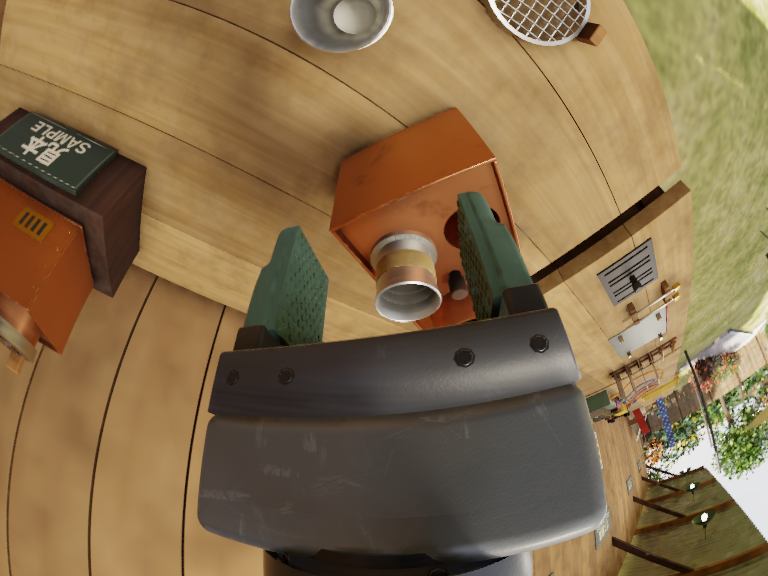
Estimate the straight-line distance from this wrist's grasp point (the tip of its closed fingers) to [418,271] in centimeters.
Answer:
8.0

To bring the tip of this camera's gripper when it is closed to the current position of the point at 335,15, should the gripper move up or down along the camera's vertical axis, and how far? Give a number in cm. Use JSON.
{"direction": "up", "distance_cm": 20.8}

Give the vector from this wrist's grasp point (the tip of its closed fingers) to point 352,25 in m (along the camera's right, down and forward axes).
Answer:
(-0.027, -0.202, 0.048)

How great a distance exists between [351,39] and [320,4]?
3.6cm

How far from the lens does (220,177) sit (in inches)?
11.45

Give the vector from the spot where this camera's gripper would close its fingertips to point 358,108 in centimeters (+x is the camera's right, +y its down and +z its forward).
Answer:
(-2.5, -15.1, 11.5)

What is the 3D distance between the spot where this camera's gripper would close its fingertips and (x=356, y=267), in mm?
296

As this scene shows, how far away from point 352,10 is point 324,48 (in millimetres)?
126

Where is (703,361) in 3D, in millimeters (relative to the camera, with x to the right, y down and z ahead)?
(7969, 1833, 3963)

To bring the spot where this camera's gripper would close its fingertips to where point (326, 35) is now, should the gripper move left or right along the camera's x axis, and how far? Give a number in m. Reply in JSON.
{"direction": "left", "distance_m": 0.037}

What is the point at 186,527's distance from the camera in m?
0.26

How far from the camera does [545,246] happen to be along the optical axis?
393 millimetres

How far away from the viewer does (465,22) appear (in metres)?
0.17

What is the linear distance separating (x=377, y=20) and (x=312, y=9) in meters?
0.09

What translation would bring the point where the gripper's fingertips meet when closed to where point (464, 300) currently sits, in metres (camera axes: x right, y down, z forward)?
(0.076, 0.033, 0.142)

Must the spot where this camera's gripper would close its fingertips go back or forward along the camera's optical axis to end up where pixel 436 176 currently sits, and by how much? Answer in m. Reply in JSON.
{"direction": "forward", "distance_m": 0.055}

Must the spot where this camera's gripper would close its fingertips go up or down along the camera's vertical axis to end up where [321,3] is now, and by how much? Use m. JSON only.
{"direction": "up", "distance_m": 0.168}

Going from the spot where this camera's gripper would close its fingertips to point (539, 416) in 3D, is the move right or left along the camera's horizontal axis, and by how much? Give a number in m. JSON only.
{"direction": "right", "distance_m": 0.031}

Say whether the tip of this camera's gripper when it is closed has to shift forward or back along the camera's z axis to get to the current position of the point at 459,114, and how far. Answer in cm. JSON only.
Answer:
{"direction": "forward", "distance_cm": 9.5}

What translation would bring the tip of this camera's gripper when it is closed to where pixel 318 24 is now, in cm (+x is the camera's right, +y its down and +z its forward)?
(-4.3, -14.9, 0.2)
